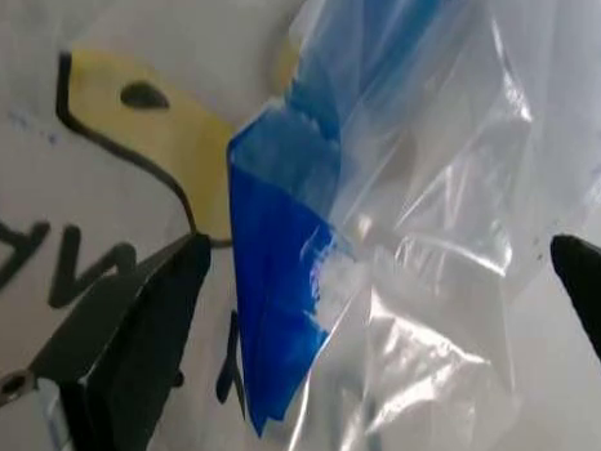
checking depth order, pixel (266, 22) or pixel (150, 367) nearer the camera? Pixel (150, 367)
What's the depth to pixel (31, 445)? Answer in cm. ~6.4 centimeters
Estimate depth: pixel (573, 5). Answer in cm. ~21.8 centimeters
Note to self: check how much farther pixel (556, 12) is from the camera than pixel (138, 418). Answer in cm. ~13.4 centimeters
I'd like the distance from the camera to pixel (588, 373). Answer in cm. ~25.5 centimeters
